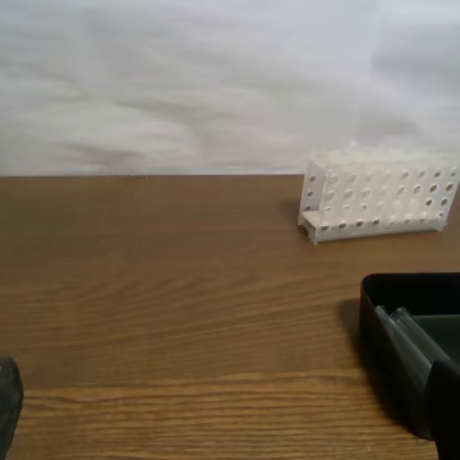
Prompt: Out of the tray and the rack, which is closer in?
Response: the tray

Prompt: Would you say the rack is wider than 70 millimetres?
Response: yes

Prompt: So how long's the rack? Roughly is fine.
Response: approx. 183 millimetres

